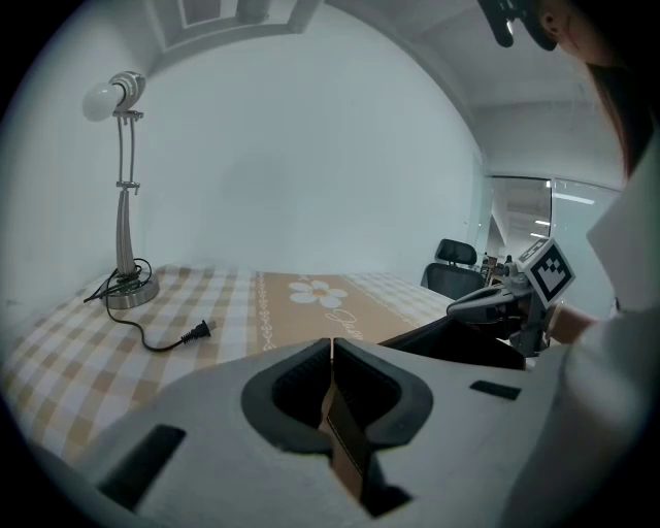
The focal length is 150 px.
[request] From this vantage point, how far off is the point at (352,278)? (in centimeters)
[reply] Around 62 centimeters
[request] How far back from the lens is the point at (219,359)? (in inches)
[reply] Around 7 inches
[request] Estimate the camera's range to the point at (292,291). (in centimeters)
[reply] Around 42 centimeters
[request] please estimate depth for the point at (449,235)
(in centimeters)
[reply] Around 110 centimeters
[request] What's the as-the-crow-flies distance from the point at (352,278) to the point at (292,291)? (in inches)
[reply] Around 11 inches
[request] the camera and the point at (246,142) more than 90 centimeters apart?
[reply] No
